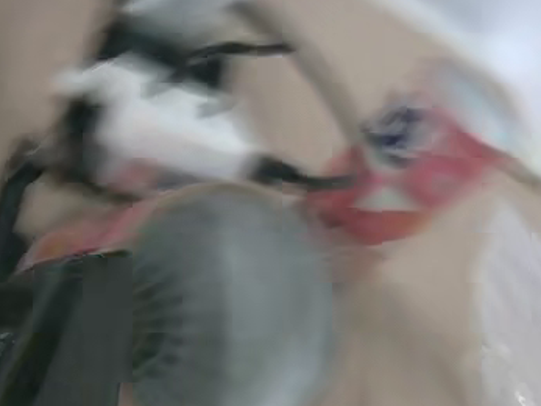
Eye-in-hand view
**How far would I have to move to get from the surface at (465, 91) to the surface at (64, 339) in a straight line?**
30.4 centimetres

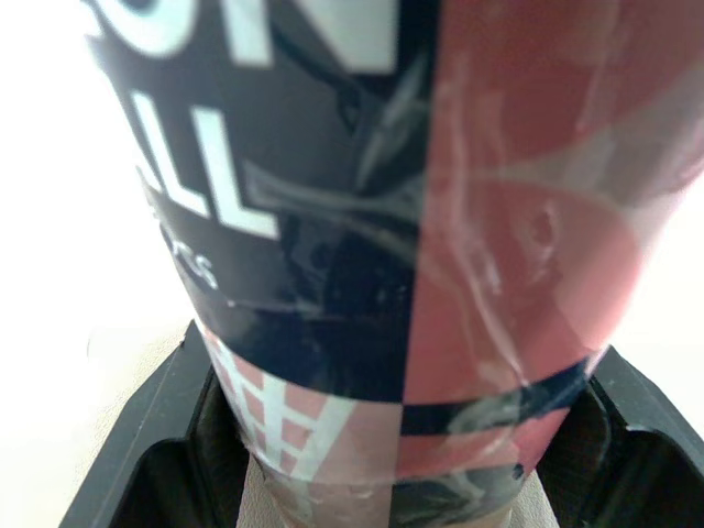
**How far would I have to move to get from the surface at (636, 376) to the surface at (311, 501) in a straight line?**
5.2 centimetres

